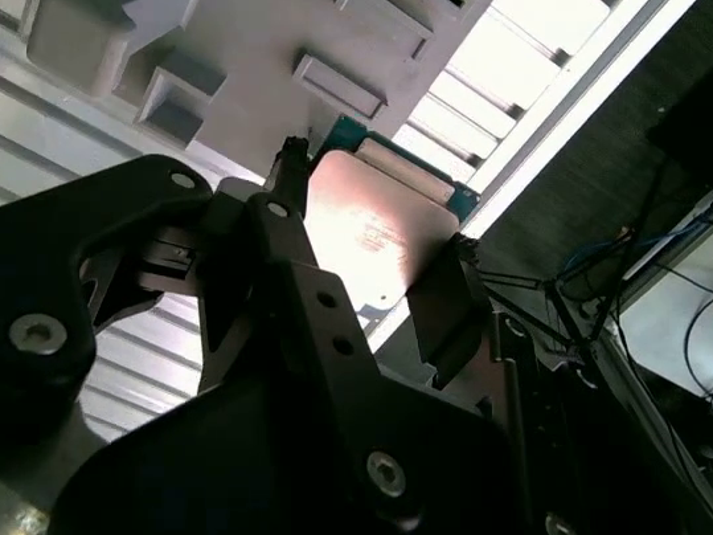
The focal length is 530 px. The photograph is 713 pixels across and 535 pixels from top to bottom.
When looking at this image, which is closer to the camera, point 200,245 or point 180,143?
point 200,245

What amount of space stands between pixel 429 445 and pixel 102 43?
16.7cm

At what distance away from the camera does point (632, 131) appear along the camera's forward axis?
4.032 feet

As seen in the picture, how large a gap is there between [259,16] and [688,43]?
1.164 metres

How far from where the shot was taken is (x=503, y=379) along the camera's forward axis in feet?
0.320

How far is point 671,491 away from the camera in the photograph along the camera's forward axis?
90mm

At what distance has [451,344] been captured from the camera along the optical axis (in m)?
0.132

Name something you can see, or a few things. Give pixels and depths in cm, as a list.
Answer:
- grey fixture plate [242, 4]: 28.9 cm

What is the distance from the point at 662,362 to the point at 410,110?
1.428 metres

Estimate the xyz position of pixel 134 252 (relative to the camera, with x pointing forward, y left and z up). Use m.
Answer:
(0.095, 0.041, 0.003)

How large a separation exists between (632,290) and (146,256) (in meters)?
1.418

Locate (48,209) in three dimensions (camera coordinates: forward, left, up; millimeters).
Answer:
(80, 49, 9)

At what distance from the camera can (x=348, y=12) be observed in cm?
28.3

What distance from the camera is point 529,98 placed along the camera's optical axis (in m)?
0.330

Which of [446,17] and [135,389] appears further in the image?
[135,389]

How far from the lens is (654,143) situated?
3.997 ft

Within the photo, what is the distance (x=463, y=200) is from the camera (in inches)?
5.56

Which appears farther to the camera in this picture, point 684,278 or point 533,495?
point 684,278
